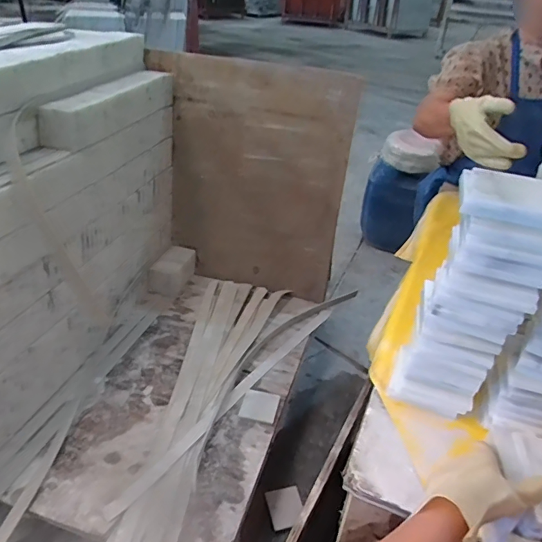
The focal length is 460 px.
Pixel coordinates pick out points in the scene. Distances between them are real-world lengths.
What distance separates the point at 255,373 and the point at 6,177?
0.860m

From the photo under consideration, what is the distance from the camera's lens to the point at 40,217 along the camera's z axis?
108.2 centimetres

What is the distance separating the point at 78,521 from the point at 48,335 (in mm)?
477

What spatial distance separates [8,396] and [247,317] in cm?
77.6

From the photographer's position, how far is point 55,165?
1.134 m

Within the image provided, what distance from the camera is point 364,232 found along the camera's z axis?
240.3 centimetres

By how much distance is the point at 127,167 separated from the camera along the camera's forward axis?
140.1cm

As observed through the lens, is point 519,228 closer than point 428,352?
Yes

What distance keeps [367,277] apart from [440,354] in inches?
60.54

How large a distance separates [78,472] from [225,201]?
97.5 cm

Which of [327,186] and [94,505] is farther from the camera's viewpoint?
[327,186]

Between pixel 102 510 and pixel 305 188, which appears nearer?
pixel 102 510

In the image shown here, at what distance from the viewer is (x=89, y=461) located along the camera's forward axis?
1.178 metres

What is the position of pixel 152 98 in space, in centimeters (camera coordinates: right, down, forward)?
(-37.1, -53.8, 143.9)

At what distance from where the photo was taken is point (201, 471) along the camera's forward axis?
44.87 inches

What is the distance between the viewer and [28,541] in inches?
48.64

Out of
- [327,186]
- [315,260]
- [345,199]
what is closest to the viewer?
[327,186]

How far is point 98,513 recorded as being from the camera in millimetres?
1049

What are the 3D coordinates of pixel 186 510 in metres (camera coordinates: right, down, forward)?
(-0.192, 0.542, 1.044)

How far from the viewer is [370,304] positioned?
6.878 feet

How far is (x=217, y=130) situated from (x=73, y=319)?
0.756 m

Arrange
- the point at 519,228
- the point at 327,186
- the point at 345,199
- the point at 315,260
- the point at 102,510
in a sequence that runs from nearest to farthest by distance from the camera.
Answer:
the point at 519,228, the point at 102,510, the point at 327,186, the point at 315,260, the point at 345,199

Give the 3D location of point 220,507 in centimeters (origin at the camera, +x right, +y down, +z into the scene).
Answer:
(-11.7, 55.0, 107.0)
